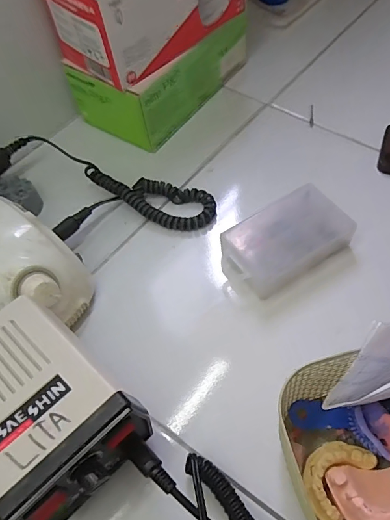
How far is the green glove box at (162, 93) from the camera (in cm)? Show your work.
Edge pixels: (73, 100), (246, 50)
True span ~ 22.5 cm
Span in pixels = sqrt((246 - 73)**2 + (100 - 50)**2) = 180 px
Focal length ~ 400 px
Distance = focal length * true span / span in pixels = 400 * 22.5 / 180 = 50.0 cm
